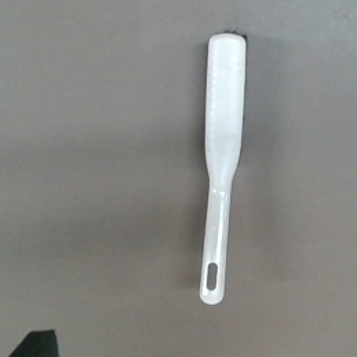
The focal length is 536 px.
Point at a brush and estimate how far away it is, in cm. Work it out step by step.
Location: (221, 141)
Edges: (217, 304), (227, 34)
Size in pixels = sqrt((227 - 217)**2 + (304 - 34)**2) = 270 px
Actual size ~ 27.2 cm
Depth = focal length * actual size / size in pixels = 536 * 27.2 / 270 = 54.0 cm
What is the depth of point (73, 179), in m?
0.608
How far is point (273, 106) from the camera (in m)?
0.594
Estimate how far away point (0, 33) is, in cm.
58.1
